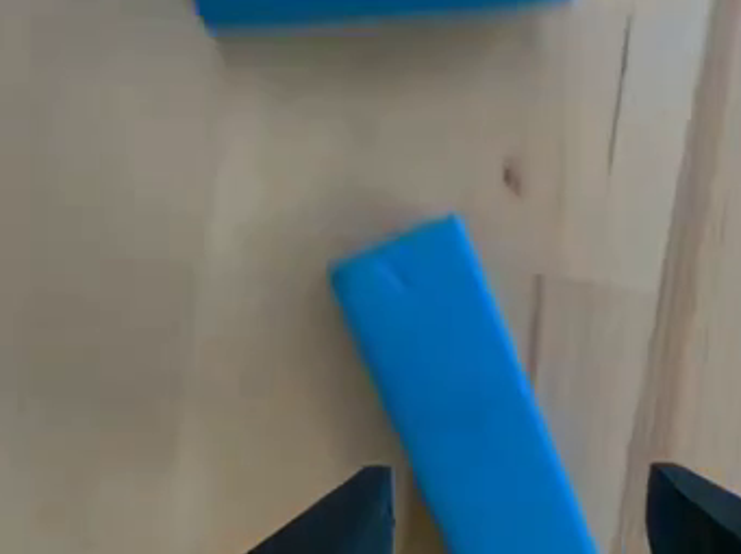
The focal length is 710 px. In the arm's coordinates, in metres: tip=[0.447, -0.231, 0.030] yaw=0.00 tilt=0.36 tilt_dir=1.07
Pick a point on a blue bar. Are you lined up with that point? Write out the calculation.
Blue bar: pixel (466, 424)
Going straight down, the gripper lands at: (503, 470)
Gap right in the image ≈ -0.007 m
Gap up in the image ≈ 0.008 m
Image right, in the arm's axes = (cos(yaw), sin(yaw)) = (cos(0.00), sin(0.00)) = (1.000, 0.000)
Image up, in the arm's axes = (-sin(yaw), cos(yaw)) = (0.000, 1.000)
Move = gap right · image right + gap up · image up = -0.007 · (1.000, 0.000) + 0.008 · (0.000, 1.000) = (-0.007, 0.008) m
New position = tip + move = (0.447, -0.231) + (-0.007, 0.008) = (0.440, -0.223) m
Distance to move = √((-0.007)² + 0.008²) = 0.011 m
Lined up (within 0.02 m)? 0.011 < 0.02, so yes
